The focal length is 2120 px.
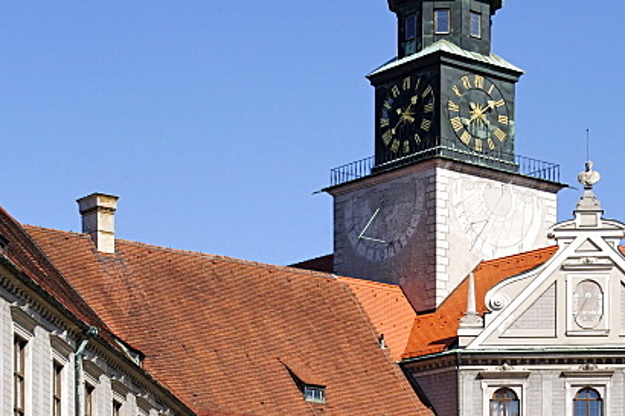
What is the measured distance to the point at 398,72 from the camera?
2761 inches

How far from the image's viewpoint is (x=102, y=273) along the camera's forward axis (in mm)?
57679

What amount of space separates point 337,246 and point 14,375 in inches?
1423

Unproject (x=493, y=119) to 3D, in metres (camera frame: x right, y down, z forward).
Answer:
(5.92, -2.90, 69.60)

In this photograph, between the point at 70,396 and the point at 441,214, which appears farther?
the point at 441,214

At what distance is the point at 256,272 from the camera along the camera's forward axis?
63.4 meters

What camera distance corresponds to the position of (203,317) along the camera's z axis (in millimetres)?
58920

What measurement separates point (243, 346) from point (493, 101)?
1555 cm

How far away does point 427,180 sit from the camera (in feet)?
221

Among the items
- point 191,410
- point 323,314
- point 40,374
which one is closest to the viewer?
point 40,374

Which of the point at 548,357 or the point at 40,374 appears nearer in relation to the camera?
the point at 40,374

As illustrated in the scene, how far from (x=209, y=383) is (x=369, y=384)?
231 inches

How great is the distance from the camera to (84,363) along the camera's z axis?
4085 cm

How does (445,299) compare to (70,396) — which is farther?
(445,299)

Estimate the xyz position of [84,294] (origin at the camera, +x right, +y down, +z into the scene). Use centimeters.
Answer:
(-595, 227, 5560)

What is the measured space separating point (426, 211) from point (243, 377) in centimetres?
1240

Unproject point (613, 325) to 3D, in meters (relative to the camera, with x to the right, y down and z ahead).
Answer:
(8.43, 3.28, 59.15)

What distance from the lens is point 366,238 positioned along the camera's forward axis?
69.9 meters

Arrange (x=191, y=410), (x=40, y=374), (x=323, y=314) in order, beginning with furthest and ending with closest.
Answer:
(x=323, y=314) → (x=191, y=410) → (x=40, y=374)

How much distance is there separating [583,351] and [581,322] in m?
0.88

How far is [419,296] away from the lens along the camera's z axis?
66.6m

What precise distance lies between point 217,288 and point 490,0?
1610 centimetres

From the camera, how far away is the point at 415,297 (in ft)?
219
